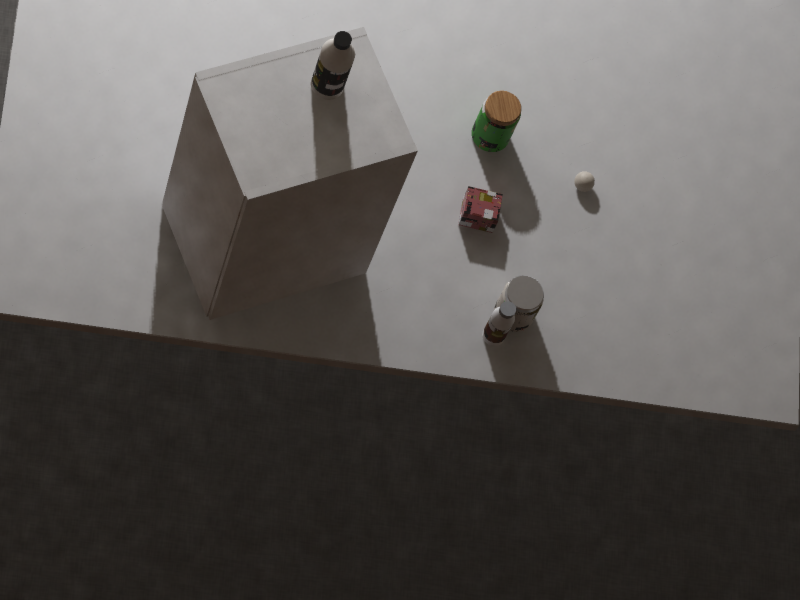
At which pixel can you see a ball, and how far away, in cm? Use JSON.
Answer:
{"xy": [584, 181], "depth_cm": 556.6}

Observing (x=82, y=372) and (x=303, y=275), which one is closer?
(x=303, y=275)

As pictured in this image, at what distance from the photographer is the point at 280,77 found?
498.3 cm

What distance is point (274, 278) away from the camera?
527.5 centimetres

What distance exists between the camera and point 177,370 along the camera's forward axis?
20.458 ft

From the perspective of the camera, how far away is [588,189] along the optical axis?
557.6cm

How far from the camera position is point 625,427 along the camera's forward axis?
20.930ft

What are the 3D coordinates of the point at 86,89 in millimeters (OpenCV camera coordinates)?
(-600, -403, 5489)

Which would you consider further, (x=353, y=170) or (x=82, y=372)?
(x=82, y=372)

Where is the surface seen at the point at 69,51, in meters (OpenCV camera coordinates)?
(-0.636, -0.478, 5.515)

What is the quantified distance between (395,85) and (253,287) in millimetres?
586

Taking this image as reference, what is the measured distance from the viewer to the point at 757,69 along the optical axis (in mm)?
5787

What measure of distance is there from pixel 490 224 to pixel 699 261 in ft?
1.40

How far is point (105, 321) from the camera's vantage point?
208.77 inches

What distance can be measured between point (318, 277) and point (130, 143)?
45.3 centimetres

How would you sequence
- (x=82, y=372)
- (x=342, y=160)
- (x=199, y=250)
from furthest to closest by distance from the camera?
(x=82, y=372) > (x=199, y=250) > (x=342, y=160)

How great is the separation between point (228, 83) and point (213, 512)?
1.43m

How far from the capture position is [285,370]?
6.28 metres

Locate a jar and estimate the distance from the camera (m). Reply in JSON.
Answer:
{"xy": [523, 300], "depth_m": 5.365}
